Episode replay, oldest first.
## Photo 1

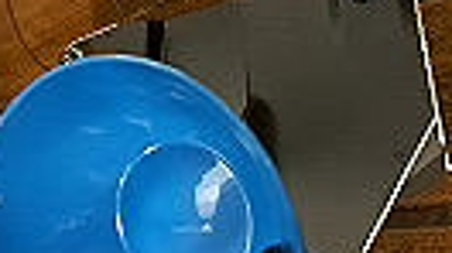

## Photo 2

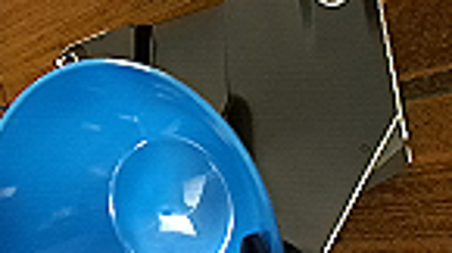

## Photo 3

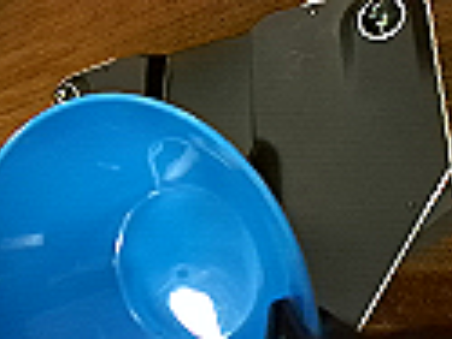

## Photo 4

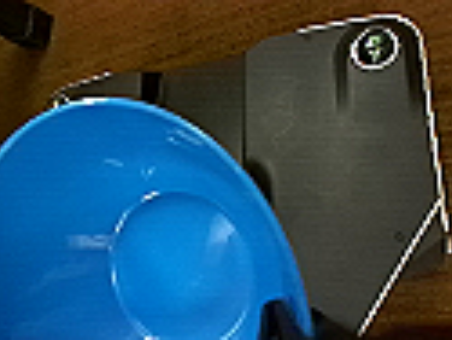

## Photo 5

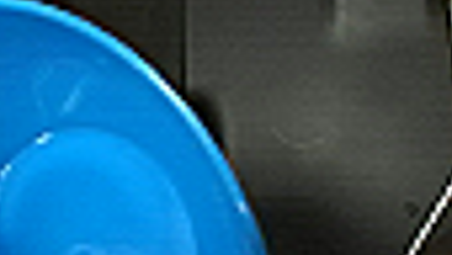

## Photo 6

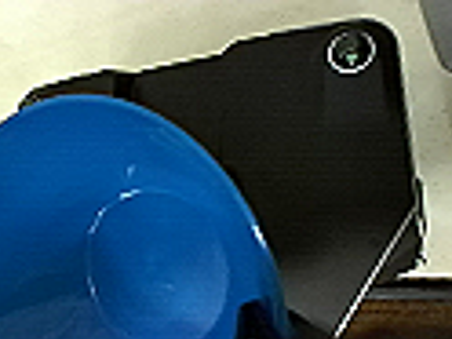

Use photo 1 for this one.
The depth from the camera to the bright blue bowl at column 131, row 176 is 191 millimeters.
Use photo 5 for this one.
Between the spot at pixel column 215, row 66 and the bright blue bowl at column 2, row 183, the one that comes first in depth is the bright blue bowl at column 2, row 183.
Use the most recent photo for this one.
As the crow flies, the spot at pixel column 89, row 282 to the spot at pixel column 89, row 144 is 84 millimeters.
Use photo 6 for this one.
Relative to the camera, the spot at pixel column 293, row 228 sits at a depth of 406 millimeters.
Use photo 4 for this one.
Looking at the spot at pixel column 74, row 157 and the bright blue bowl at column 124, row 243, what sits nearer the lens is the spot at pixel column 74, row 157.
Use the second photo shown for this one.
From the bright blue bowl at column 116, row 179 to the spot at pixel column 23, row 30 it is 1105 millimeters.
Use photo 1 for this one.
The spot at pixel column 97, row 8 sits 1006 millimeters from the camera.
